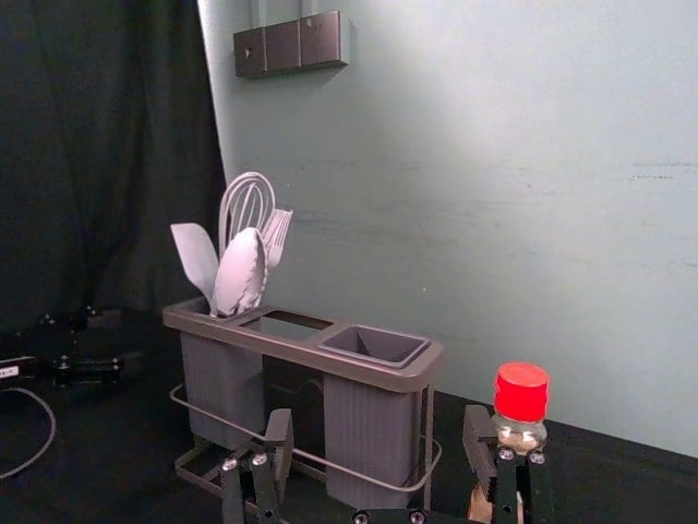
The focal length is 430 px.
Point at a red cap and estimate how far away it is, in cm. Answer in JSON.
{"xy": [521, 382], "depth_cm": 24.9}
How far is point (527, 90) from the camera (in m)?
0.685
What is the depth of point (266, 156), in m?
0.972
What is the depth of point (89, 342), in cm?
69.6
